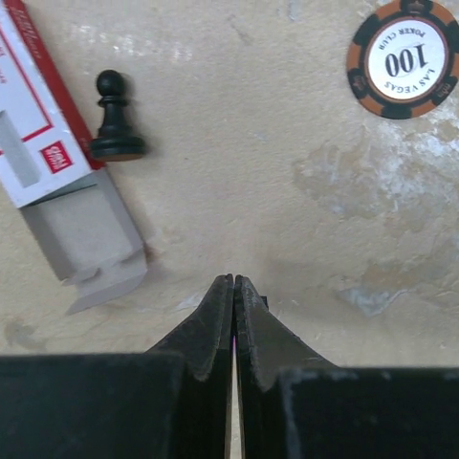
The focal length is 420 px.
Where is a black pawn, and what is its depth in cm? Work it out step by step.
Position in the image: (116, 145)
Edges: (117, 72), (117, 161)
Apparent size = 161 − 72 = 89 px
Actual size ≈ 3.3 cm
Depth = focal length × actual size ÷ apparent size = 420 × 3.3 ÷ 89 = 15.6 cm
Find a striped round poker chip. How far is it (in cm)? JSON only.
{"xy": [406, 50], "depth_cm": 14.3}
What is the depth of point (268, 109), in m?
0.157
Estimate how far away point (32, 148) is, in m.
0.155
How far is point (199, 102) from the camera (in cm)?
15.8
